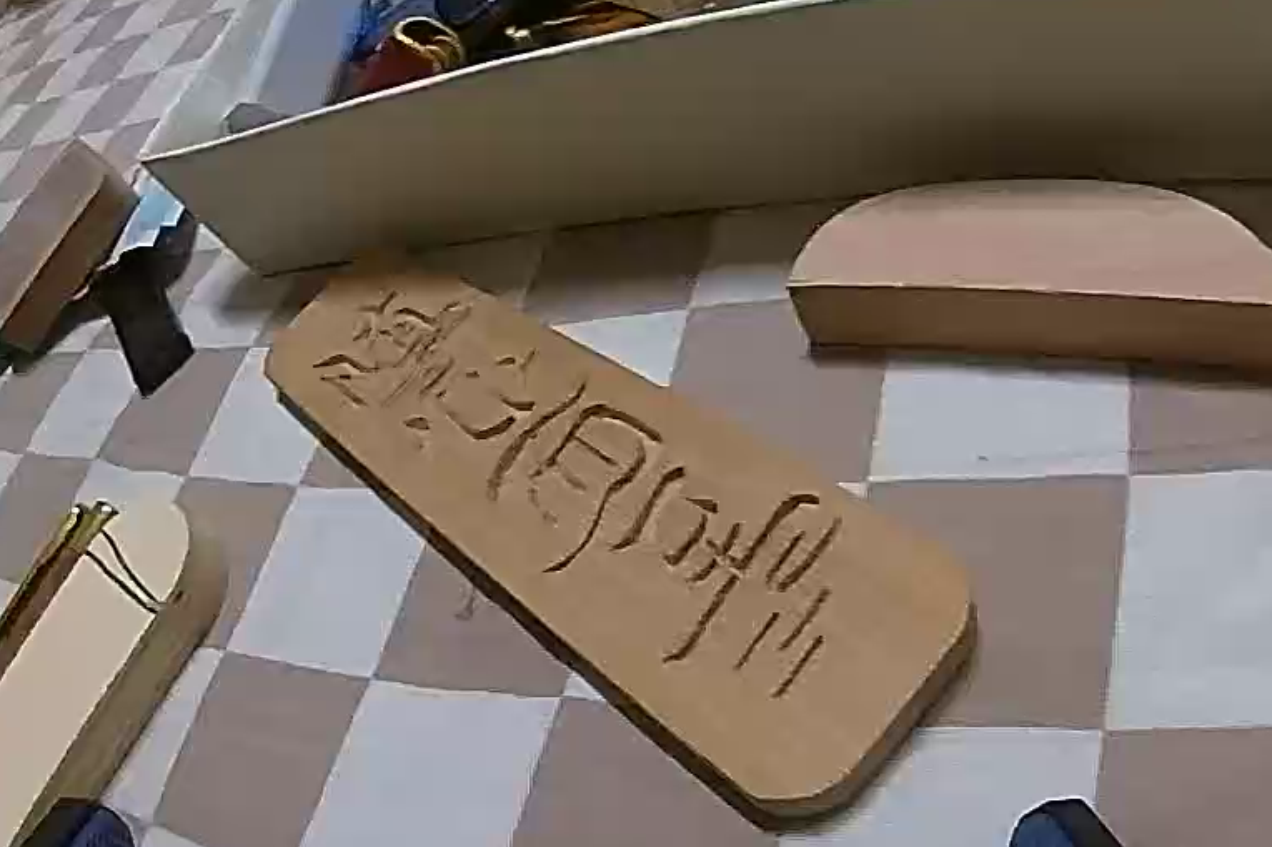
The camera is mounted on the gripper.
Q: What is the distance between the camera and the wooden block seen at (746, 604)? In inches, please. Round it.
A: The depth is 5 inches.
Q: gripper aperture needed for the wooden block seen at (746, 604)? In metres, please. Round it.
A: Something like 0.04 metres.
